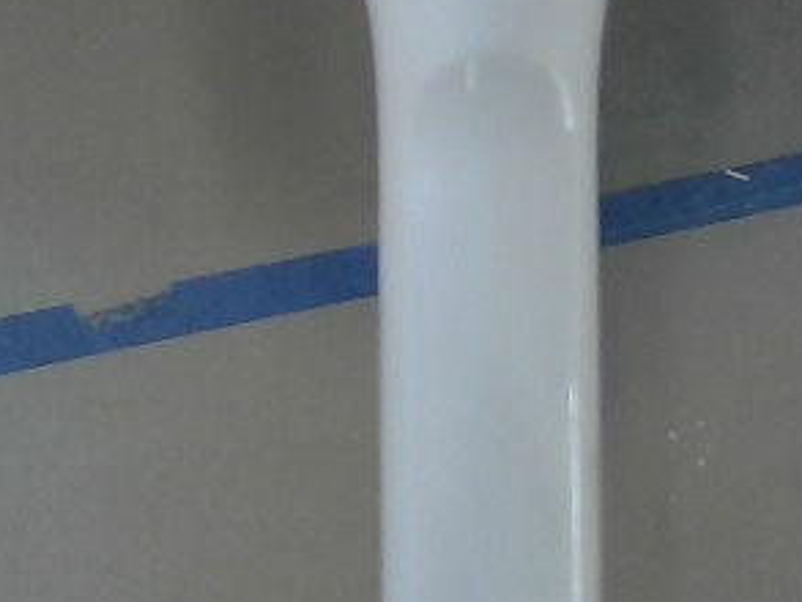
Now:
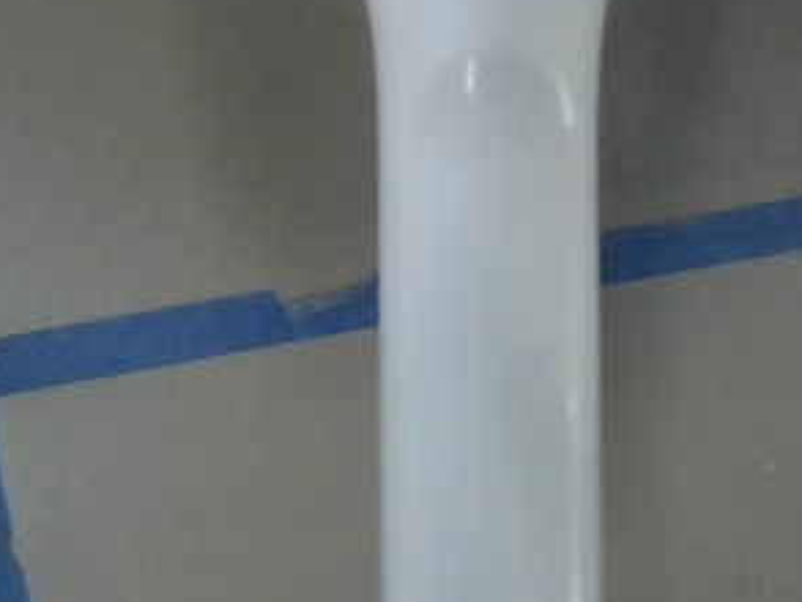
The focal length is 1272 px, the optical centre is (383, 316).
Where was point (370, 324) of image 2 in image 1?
[174, 334]
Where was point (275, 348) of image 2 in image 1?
[77, 362]
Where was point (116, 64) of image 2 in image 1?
out of view
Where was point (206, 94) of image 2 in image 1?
out of view
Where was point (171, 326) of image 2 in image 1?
out of view
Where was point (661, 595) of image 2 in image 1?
hidden
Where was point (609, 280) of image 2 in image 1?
hidden
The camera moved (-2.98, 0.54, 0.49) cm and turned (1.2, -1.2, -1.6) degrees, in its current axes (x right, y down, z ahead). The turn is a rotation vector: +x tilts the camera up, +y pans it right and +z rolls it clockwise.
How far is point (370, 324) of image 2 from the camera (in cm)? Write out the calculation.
Match in image 1: (174, 334)
Lens distortion: small
Without the rotation = (174, 334) rotated by (-1.2, 1.2, 1.6) degrees = (200, 355)
Disparity in x = 200 − 370 = -170 px
Pixels from centre = 200 − 383 = -183 px
Depth = (focal length × move right − pixels from centre × move ahead) ÷ disparity = (1272 × (-2.98) − (-183) × 0.49) ÷ (-170) = (-3790.56 − (-89.67)) ÷ (-170) = -3700.89 ÷ (-170) = 21.8 cm
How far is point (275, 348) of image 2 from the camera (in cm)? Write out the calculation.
Match in image 1: (77, 362)
Lens distortion: small
Without the rotation = (77, 362) rotated by (-1.2, 1.2, 1.6) degrees = (103, 380)
Disparity in x = 103 − 275 = -172 px
Pixels from centre = 103 − 383 = -280 px
Depth = (focal length × move right − pixels from centre × move ahead) ÷ disparity = (1272 × (-2.98) − (-280) × 0.49) ÷ (-172) = (-3790.56 − (-137.2)) ÷ (-172) = -3653.36 ÷ (-172) = 21.2 cm
